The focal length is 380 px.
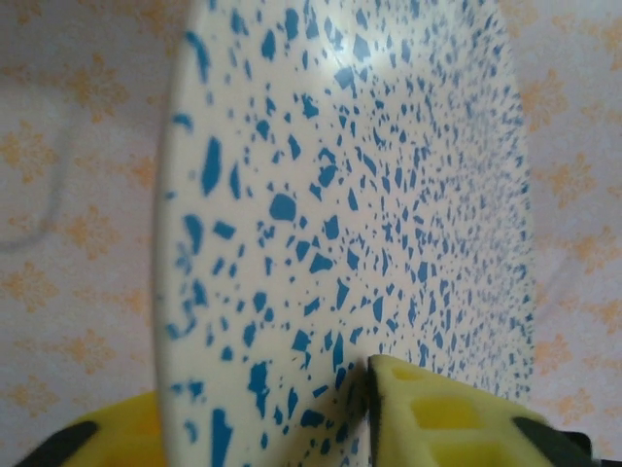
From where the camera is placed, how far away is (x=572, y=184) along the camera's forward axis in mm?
413

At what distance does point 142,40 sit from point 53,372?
1.238 feet

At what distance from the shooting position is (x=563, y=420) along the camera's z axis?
1.683 ft

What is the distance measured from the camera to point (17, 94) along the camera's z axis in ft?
1.14

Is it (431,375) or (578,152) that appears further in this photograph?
(578,152)

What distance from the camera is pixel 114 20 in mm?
337

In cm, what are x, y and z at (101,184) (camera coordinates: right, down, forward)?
(-20.4, -5.0, 37.9)

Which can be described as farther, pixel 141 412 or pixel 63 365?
pixel 63 365

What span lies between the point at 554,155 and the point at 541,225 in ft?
0.25

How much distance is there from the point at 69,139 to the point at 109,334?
0.21m

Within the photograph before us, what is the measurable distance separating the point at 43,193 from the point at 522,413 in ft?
1.44

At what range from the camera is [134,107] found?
1.181ft

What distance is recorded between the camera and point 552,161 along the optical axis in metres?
0.41

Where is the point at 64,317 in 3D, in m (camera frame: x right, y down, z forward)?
(-0.267, 0.092, 0.419)

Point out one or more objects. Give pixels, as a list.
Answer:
- plate (340, 195)

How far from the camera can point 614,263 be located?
445mm

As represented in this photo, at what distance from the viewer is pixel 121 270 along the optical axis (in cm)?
40.9

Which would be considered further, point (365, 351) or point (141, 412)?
point (365, 351)
